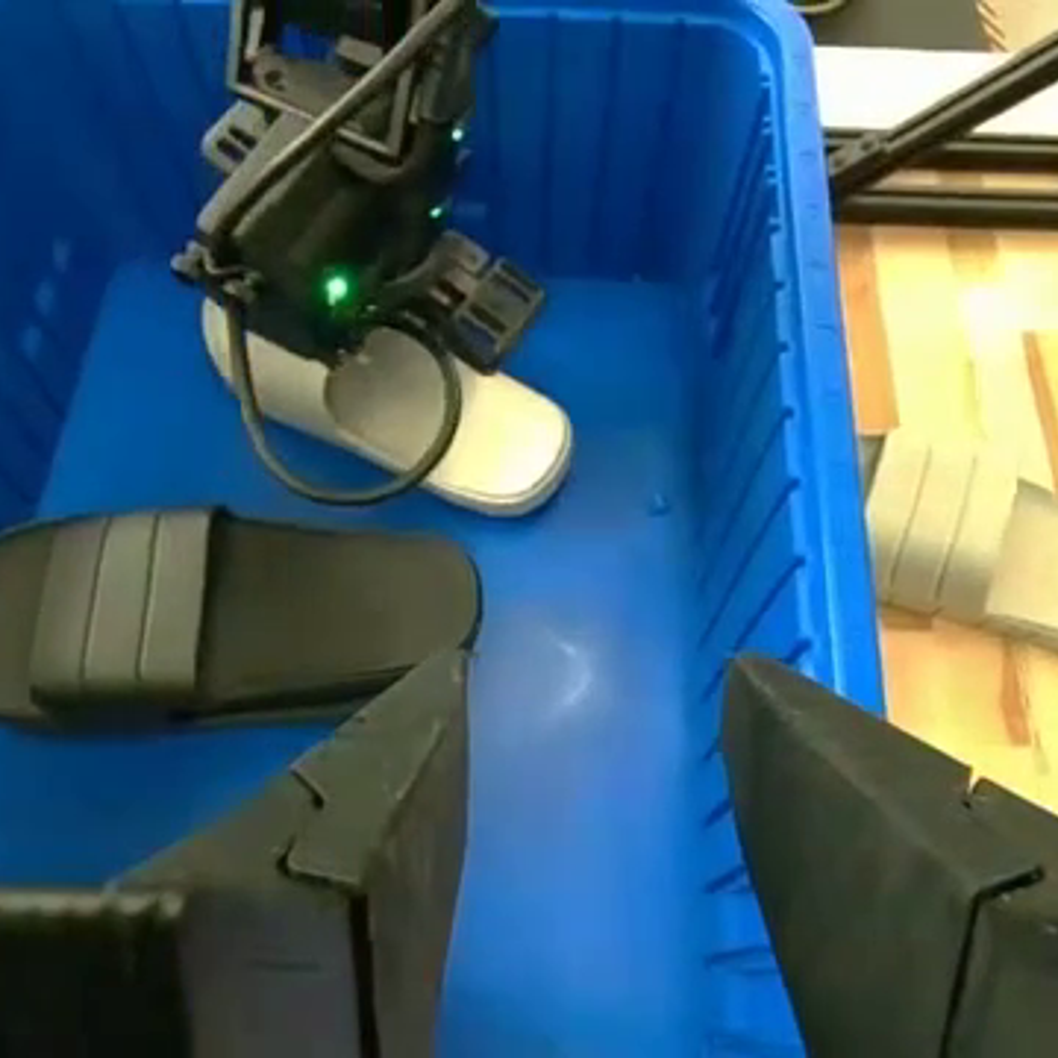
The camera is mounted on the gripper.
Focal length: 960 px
> Suppose someone pokes the black slide near <154, 618> so it slides left in the picture; does it go away from the centre or toward the centre of the frame? Return JSON.
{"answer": "away from the centre"}
> Put a dot at the midpoint of the light grey slide near <997, 556> and the black slide near <154, 618>: is the light grey slide near <997, 556> to the dot's left or right? Return JSON.
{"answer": "right"}
> Turn this picture through a full turn: is the light grey slide near <997, 556> then on the left or right of it? Return JSON.
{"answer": "right"}
